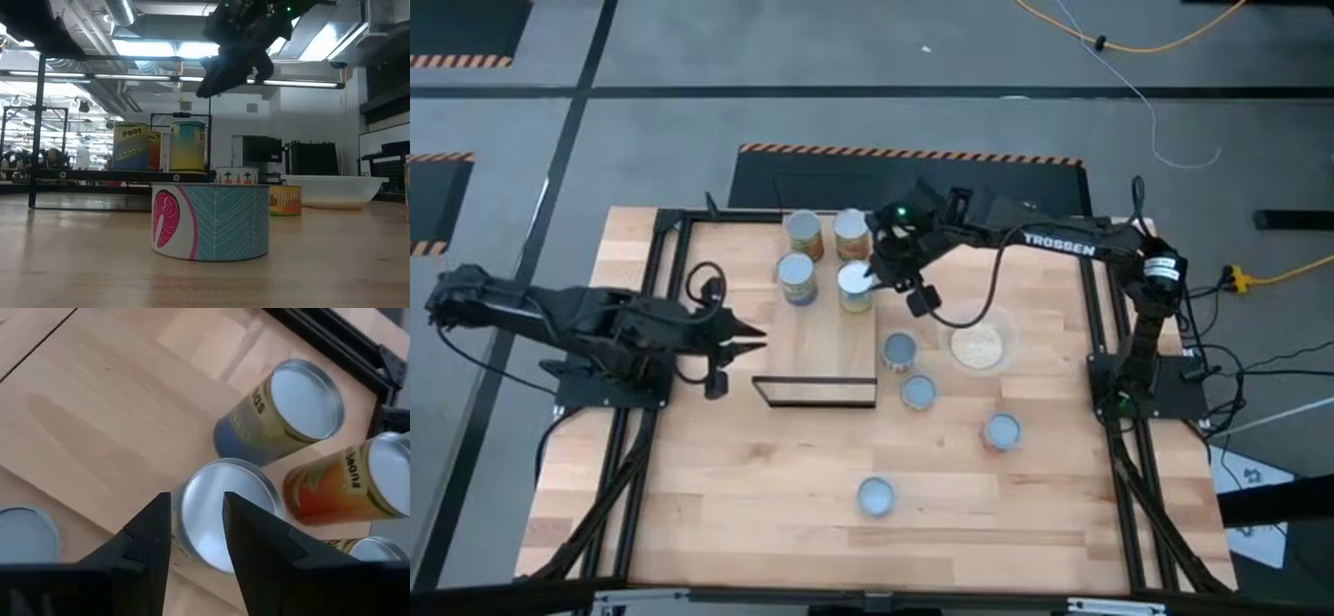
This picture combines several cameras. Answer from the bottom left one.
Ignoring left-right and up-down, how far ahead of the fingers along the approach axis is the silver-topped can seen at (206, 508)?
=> 4.3 cm
